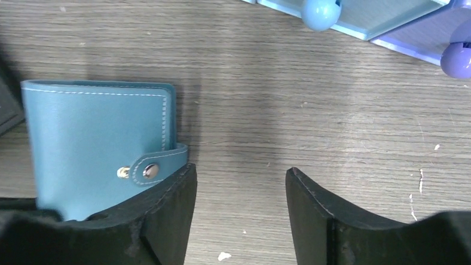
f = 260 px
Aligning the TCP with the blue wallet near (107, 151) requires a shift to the left.
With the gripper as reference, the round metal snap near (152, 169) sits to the left.
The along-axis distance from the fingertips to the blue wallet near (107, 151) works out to 0.8 centimetres.
